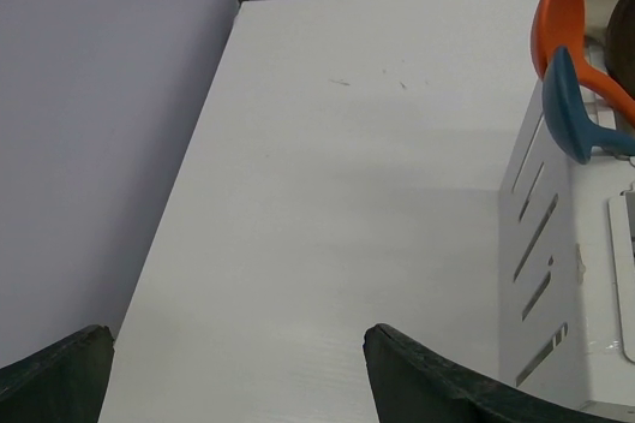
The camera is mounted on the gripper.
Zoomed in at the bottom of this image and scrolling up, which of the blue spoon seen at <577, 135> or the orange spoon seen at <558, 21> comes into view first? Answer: the blue spoon
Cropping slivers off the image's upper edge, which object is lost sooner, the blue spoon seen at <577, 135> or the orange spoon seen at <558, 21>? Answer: the orange spoon
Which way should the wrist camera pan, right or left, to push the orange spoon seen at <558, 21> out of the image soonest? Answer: left
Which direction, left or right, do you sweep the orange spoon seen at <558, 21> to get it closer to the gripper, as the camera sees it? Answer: left
